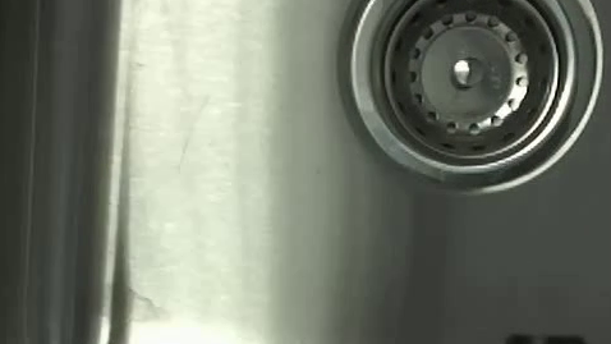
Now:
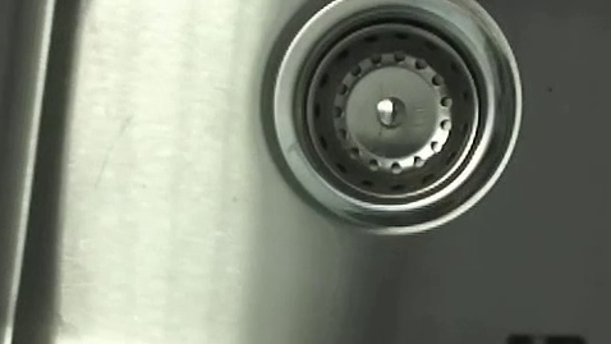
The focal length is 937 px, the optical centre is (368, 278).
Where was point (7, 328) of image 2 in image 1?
[103, 316]
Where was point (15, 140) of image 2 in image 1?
[97, 127]
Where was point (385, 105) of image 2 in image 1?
[461, 66]
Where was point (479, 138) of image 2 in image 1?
[560, 93]
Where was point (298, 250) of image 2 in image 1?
[381, 216]
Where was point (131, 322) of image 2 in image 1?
[222, 303]
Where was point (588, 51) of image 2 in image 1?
out of view
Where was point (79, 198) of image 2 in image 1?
[163, 182]
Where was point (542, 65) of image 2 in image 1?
out of view
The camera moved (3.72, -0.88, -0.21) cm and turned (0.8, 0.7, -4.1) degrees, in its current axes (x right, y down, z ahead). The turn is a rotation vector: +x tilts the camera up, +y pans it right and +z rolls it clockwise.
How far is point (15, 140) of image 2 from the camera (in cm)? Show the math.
Match in image 1: (97, 127)
Lens distortion: small
With the camera's turn undone = (97, 127) rotated by (-0.8, -0.7, 4.1) degrees = (96, 120)
Shift in x = 96 - 15 = 81 px
Pixels from centre = 96 - 368 = -272 px
Depth = (focal length · move right - pixels from centre · move ahead) / shift = (937 · 3.72 - (-272) · (-0.21)) / 81 = (3485.64 - 57.12) / 81 = 3428.52 / 81 = 42.3 cm
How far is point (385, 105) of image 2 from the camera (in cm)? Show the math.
Match in image 1: (461, 66)
Lens distortion: small
With the camera's turn undone = (461, 66) rotated by (-0.8, -0.7, 4.1) degrees = (464, 87)
Shift in x = 464 - 385 = 79 px
Pixels from centre = 464 - 368 = 96 px
Depth = (focal length · move right - pixels from centre · move ahead) / shift = (937 · 3.72 - 96 · (-0.21)) / 79 = (3485.64 - (-20.16)) / 79 = 3505.8 / 79 = 44.4 cm
